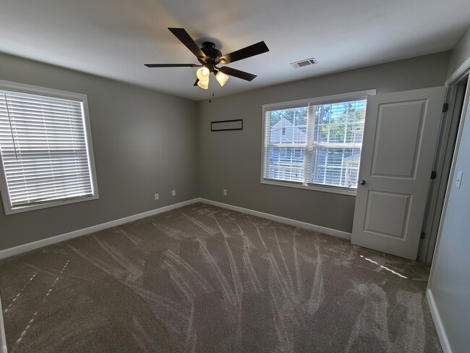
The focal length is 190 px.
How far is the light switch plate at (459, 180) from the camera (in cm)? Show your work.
Endpoints: (461, 170), (457, 188)
Real span ≈ 14.2 cm
Apparent span = √((461 - 457)² + (188 - 170)²) = 18 px
Distance = focal length · real span / apparent span = 190 · 14.2 / 18 = 149.9 cm
